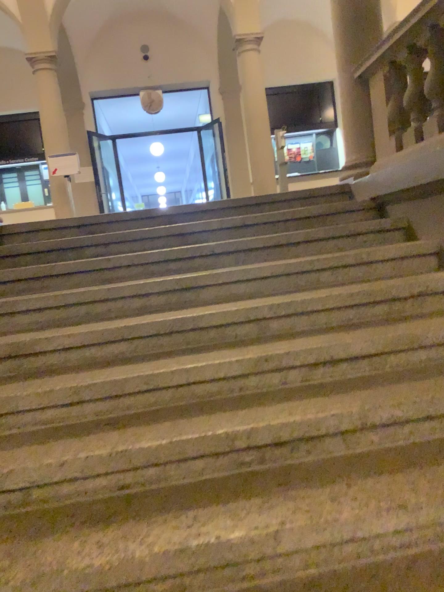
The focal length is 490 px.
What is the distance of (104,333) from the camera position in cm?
223

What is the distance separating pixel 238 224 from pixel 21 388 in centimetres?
175

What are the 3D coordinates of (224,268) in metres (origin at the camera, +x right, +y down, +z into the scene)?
(0.02, -0.12, 2.69)

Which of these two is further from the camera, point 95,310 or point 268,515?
point 95,310

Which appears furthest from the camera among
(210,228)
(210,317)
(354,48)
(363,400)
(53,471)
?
(354,48)

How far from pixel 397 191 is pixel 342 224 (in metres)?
0.37

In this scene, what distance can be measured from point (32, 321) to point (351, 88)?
3.09m

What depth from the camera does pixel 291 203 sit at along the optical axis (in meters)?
3.39

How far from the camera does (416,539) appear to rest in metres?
1.35

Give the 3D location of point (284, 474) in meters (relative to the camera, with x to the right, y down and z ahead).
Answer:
(0.20, 0.59, 1.56)

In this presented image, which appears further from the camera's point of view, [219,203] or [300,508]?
[219,203]

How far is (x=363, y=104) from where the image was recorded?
3867 mm

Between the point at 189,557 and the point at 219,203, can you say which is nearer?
the point at 189,557

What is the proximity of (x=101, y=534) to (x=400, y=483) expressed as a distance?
0.85 m

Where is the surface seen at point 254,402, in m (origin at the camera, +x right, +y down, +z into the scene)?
(0.12, 0.42, 1.82)

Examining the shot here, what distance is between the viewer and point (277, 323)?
222cm

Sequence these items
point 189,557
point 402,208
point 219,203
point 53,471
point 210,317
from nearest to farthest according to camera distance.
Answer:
point 189,557, point 53,471, point 210,317, point 402,208, point 219,203

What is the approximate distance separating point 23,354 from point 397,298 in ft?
5.63

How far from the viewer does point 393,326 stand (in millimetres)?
2104

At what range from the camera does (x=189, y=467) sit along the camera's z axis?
5.29 ft

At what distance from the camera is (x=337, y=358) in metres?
2.00

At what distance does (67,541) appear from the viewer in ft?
4.36

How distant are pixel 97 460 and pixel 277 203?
2323 mm
